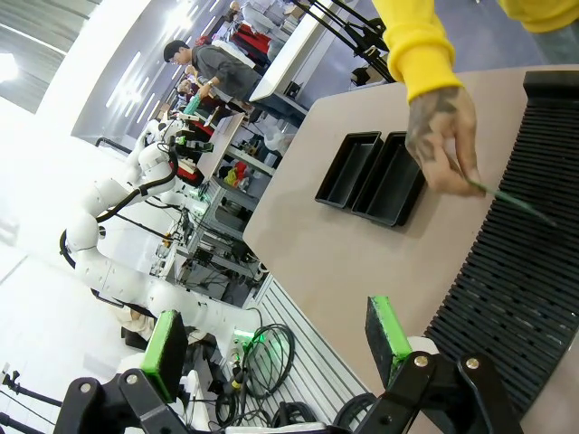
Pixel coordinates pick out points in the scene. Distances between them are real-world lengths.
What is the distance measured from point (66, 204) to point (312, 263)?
4.153 meters

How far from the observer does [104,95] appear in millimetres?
4040

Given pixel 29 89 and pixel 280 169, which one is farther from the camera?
pixel 29 89

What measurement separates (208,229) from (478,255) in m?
2.851

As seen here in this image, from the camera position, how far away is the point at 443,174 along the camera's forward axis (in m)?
0.305

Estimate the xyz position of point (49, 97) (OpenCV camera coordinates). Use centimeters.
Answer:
(-308.2, -162.4, 315.2)

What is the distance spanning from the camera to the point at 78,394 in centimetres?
7.6

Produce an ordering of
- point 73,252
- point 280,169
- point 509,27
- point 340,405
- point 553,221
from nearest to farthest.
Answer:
point 553,221 < point 340,405 < point 73,252 < point 280,169 < point 509,27

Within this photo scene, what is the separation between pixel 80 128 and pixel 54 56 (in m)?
1.122

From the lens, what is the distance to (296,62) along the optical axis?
1.981 metres

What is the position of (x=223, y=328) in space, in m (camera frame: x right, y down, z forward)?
(-0.225, 0.347, 1.037)

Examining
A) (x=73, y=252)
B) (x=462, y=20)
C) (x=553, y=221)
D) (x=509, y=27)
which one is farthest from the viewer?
(x=462, y=20)

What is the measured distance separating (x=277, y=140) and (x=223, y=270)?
5.710ft

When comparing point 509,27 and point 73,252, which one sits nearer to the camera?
point 73,252

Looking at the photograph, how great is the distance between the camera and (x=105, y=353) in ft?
9.423

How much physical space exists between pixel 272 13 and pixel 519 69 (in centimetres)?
490.5

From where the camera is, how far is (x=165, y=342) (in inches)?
4.38

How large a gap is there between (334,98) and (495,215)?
0.794 metres

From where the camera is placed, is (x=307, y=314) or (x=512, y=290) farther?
(x=307, y=314)

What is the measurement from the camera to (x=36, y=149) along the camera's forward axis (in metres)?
3.257

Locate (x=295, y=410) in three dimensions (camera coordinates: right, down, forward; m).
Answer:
(0.012, 0.467, 0.734)

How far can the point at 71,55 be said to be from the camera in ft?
10.209

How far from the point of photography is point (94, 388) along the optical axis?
8.0cm
